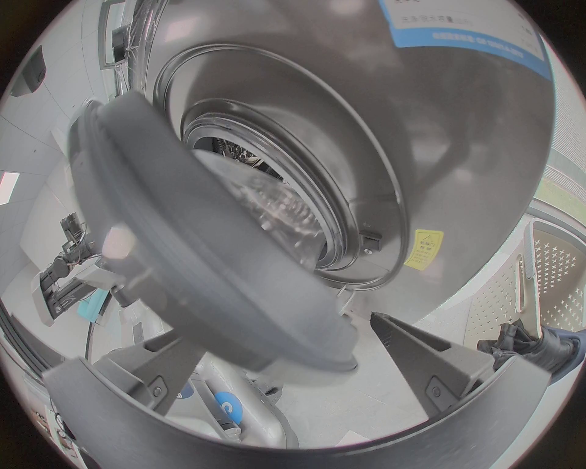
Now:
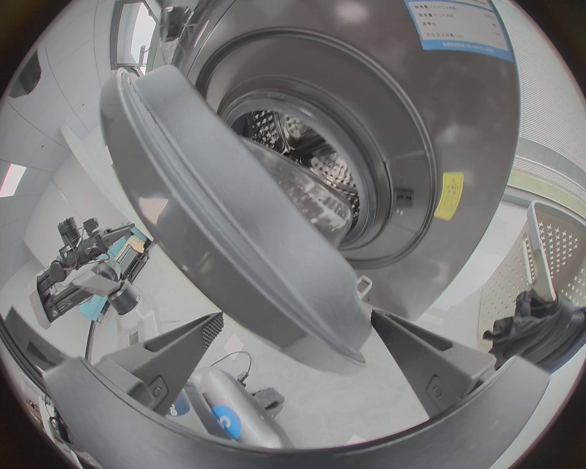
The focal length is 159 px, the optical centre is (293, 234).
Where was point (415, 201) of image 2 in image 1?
[384, 245]
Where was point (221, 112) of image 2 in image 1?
[182, 135]
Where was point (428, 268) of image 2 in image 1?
[403, 298]
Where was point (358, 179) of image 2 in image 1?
[321, 220]
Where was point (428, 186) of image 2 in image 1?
[399, 235]
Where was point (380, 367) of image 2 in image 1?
[363, 374]
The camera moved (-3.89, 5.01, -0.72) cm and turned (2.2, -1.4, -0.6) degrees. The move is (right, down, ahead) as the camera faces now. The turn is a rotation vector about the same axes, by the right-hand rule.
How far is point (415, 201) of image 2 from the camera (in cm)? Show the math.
Match in image 1: (384, 245)
Lens distortion: too large to triangulate
Depth by eye ≈ 13.7 cm
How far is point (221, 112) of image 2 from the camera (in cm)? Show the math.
Match in image 1: (182, 135)
Lens distortion: too large to triangulate
Depth by eye ≈ 19.6 cm
